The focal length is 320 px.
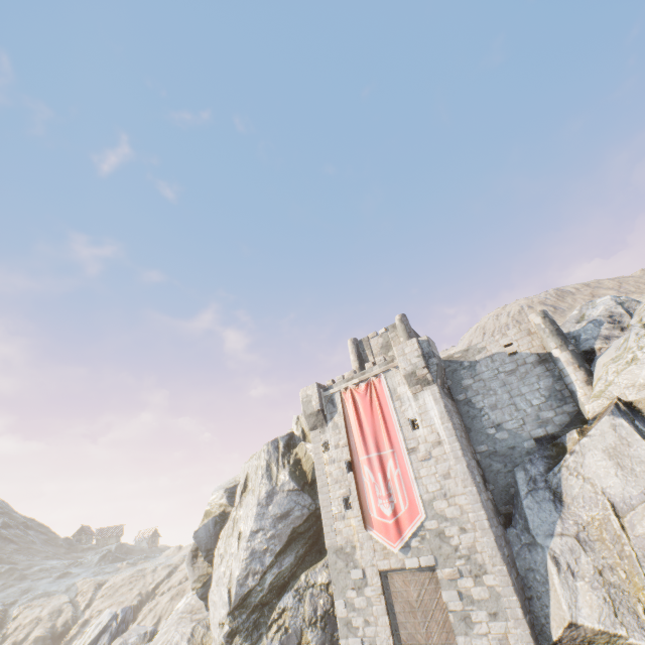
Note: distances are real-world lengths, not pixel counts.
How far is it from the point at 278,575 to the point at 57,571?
237 feet

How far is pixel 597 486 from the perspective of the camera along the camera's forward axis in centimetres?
1318

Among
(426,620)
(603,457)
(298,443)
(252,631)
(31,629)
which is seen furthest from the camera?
(31,629)

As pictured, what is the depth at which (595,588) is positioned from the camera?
11680mm

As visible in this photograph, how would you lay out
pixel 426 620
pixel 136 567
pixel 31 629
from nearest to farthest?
pixel 426 620, pixel 31 629, pixel 136 567

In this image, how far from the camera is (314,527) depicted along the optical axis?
21000mm

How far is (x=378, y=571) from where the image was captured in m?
16.2

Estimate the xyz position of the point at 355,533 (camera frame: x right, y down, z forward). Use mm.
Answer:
(1782, 11488, 17547)

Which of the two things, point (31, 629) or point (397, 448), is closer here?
point (397, 448)

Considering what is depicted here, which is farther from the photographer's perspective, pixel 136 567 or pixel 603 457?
pixel 136 567

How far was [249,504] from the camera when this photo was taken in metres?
23.3

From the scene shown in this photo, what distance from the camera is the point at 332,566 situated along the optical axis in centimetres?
1764

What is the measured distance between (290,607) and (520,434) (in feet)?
53.8

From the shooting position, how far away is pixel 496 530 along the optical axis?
14641 mm

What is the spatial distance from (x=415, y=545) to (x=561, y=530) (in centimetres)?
628

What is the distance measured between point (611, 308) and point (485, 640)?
56.3 feet

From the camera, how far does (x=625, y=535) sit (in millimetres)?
11727

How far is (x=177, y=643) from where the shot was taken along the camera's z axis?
2358cm

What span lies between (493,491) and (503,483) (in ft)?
2.25

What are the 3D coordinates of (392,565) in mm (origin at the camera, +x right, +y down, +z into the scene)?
(3463, 12034, 15945)

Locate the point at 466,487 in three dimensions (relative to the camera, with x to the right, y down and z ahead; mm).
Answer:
(6794, 7796, 15258)

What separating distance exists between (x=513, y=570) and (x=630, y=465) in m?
6.64

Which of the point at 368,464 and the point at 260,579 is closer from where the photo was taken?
the point at 368,464
